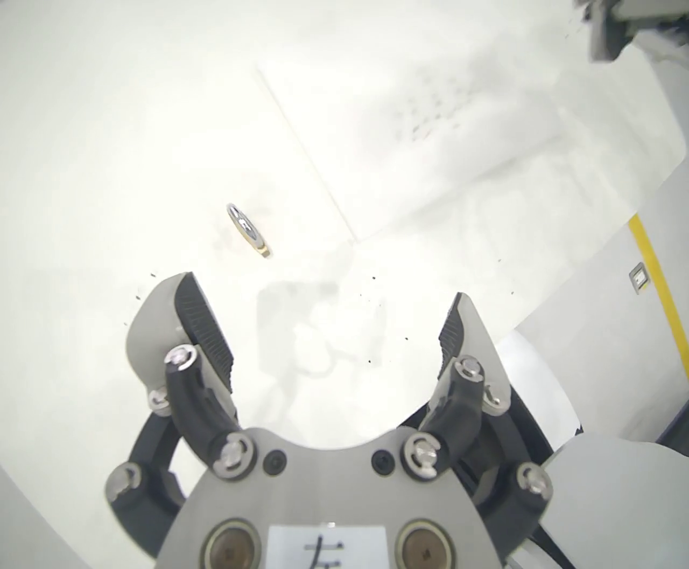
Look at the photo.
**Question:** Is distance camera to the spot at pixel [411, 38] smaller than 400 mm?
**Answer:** Yes.

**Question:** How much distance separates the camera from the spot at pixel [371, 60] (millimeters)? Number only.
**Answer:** 250

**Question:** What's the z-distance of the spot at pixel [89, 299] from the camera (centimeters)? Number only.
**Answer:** 21.2

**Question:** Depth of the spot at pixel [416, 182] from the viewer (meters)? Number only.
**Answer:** 0.260

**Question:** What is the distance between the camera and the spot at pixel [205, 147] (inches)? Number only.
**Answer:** 8.9

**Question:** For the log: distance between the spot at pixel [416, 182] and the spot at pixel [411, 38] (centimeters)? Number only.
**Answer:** 15.8

